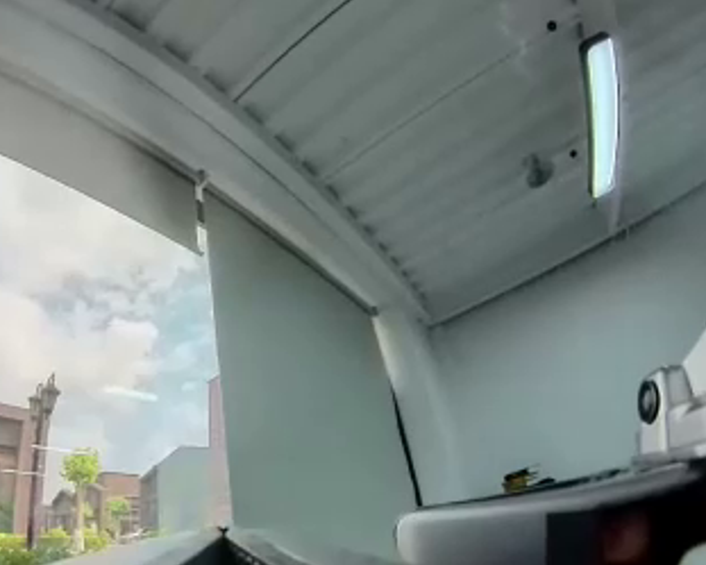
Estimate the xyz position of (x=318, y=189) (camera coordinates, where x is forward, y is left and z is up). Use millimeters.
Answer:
(2014, 176, 533)

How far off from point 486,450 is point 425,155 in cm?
227.6

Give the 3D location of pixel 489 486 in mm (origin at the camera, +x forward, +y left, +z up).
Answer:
(2601, -1215, -1558)

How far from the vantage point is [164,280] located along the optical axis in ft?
3.244

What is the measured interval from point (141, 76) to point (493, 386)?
10.673 feet

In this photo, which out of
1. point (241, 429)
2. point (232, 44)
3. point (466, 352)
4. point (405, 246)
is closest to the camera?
point (241, 429)

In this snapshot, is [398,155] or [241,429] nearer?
[241,429]

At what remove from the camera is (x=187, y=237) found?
1.177 meters

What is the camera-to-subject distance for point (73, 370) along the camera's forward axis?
586 millimetres

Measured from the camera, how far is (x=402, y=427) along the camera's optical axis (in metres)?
2.296

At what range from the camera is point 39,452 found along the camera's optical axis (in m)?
0.431

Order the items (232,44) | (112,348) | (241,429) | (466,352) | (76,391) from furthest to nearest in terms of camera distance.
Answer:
(466,352), (232,44), (241,429), (112,348), (76,391)

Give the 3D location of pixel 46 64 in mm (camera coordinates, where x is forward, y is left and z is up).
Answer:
(842, 972, 875)

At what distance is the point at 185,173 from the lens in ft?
4.577

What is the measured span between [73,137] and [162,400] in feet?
3.188

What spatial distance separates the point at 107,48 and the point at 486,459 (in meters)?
3.533

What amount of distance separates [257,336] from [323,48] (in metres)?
1.360

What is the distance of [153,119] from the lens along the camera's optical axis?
3.950 feet

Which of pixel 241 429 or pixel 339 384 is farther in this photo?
pixel 339 384

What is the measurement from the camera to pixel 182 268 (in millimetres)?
1087

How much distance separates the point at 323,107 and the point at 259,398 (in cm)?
148.8

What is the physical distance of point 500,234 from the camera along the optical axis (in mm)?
3008

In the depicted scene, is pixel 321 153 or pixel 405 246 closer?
pixel 321 153
